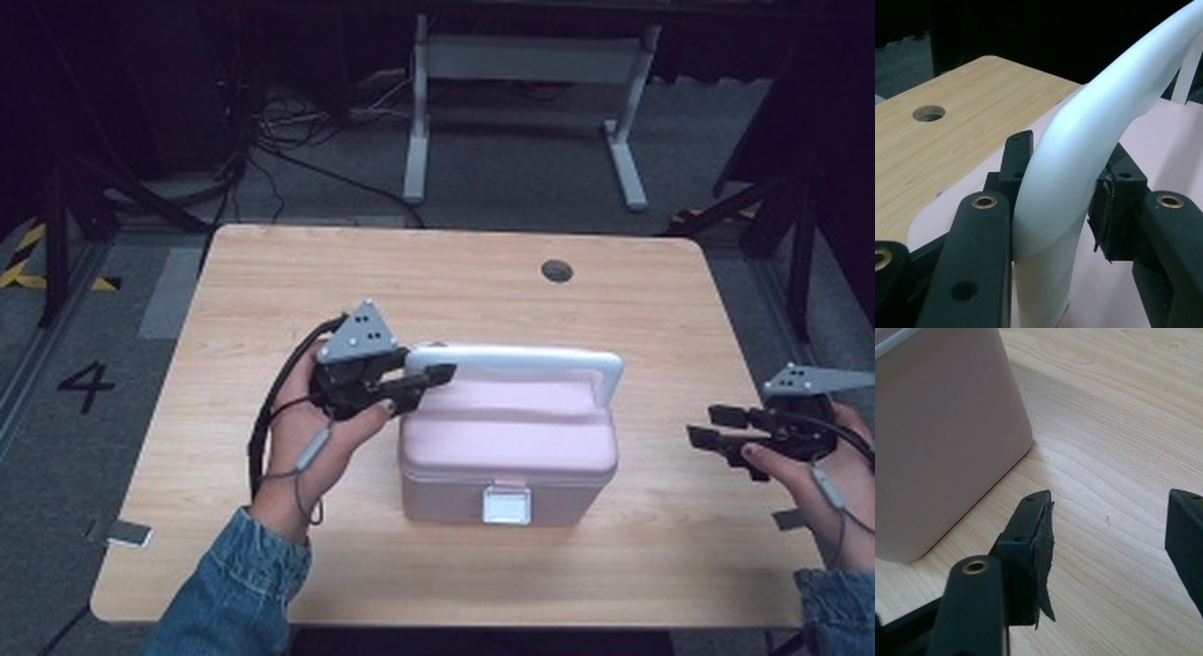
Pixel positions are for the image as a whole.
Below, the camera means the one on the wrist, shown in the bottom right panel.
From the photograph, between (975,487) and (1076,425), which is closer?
(975,487)

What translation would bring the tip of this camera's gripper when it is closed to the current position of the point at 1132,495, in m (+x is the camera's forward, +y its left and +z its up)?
(0.105, -0.044, 0.004)

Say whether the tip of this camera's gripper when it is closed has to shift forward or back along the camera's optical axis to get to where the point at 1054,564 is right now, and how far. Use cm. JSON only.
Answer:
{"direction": "forward", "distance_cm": 9.4}

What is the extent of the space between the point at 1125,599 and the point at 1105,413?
0.160 m

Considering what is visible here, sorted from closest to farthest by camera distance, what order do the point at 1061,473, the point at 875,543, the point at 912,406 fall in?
1. the point at 912,406
2. the point at 875,543
3. the point at 1061,473

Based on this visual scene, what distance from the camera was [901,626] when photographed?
66mm

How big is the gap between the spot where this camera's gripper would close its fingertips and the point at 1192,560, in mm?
37

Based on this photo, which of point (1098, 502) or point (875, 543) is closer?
point (875, 543)

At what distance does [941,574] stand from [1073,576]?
94 mm

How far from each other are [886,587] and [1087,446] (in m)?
0.182

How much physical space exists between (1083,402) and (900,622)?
244mm

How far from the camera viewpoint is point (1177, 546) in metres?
0.094

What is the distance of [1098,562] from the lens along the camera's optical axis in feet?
0.646

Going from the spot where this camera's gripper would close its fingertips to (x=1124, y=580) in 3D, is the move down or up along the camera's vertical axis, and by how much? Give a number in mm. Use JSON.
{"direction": "down", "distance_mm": 51}

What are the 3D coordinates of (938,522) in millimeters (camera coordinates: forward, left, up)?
(220, 69, -21)

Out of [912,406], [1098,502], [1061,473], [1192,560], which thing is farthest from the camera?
[1061,473]

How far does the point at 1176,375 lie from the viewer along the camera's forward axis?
26.5 cm

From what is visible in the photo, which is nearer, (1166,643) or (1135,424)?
(1166,643)

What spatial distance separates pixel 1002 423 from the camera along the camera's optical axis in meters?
0.213

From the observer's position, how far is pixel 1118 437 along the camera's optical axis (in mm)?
244

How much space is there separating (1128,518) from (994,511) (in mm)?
102

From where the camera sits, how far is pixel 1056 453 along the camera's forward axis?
0.824 ft

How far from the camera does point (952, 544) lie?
230mm

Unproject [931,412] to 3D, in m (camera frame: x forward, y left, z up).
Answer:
(0.170, 0.057, 0.043)

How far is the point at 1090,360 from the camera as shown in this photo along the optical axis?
30.1cm

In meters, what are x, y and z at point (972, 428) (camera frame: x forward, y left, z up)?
(0.197, 0.041, 0.040)

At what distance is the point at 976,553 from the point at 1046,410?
0.141m
